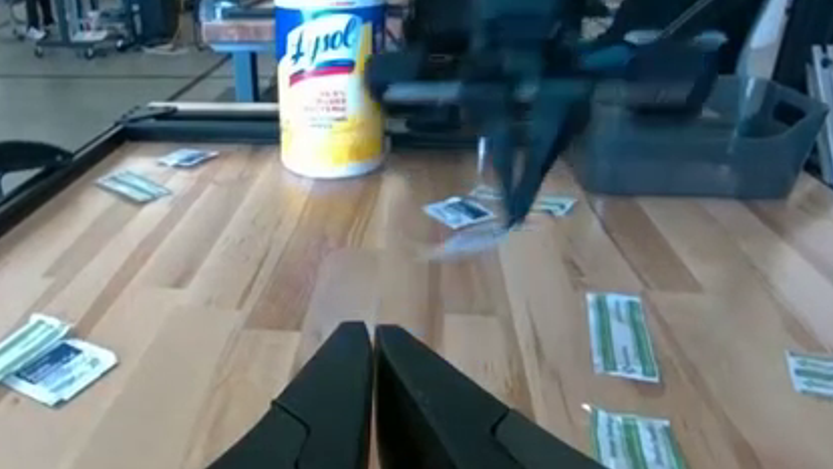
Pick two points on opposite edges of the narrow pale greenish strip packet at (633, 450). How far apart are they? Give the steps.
Real size ≈ 4.1 cm
Endpoints: (593, 444), (682, 458)
Apparent size = √((682 - 593)² + (458 - 444)²) = 90 px
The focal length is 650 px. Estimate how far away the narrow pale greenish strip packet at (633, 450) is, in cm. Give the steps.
Distance = focal length · real size / apparent size = 650 · 4.1 / 90 = 29.6 cm
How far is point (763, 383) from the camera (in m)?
0.354
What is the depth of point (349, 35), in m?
0.589
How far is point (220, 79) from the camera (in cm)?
373.9
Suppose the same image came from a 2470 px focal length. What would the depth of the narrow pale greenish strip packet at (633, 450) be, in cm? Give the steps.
Distance = focal length · real size / apparent size = 2470 · 4.1 / 90 = 112.5 cm
